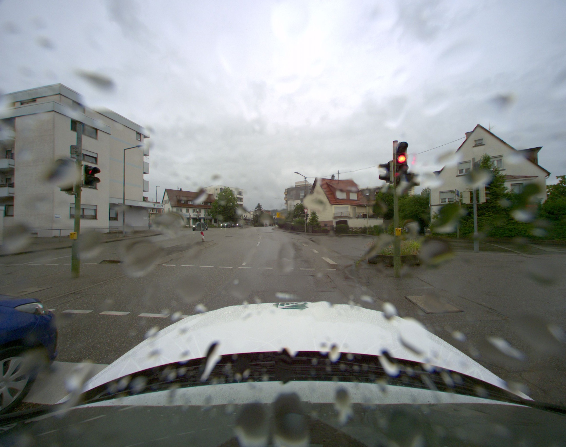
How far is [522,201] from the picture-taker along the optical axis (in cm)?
1708

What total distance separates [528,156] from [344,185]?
21.3 m

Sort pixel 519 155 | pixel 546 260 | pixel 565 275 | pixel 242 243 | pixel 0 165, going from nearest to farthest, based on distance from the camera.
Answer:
pixel 565 275, pixel 546 260, pixel 242 243, pixel 519 155, pixel 0 165

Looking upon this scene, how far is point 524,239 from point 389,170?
19.6 meters

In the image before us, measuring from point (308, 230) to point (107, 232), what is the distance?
2503 centimetres

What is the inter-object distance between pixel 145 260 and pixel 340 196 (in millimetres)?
30184

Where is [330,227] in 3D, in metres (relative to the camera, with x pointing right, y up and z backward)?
(5.94, -0.68, -28.92)

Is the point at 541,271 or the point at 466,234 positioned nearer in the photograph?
the point at 541,271

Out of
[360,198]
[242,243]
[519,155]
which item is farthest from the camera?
[360,198]

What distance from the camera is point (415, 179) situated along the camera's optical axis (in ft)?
17.3

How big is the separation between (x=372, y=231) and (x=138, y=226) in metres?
32.1

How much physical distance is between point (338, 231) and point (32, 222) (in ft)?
107

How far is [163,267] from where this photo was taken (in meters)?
7.20

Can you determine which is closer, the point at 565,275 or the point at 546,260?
the point at 565,275

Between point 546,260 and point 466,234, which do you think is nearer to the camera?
point 546,260

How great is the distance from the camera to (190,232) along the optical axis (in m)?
14.4

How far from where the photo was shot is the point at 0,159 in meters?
21.3

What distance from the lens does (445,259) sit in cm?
748

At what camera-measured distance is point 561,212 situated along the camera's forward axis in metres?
15.8

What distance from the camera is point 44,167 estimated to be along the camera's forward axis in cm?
2022

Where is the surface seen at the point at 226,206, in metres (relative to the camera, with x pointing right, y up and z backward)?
(-20.64, 5.18, -71.98)

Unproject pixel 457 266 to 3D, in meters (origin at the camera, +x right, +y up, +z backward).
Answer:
(5.02, -1.29, -6.23)

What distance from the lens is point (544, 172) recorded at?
18.1m
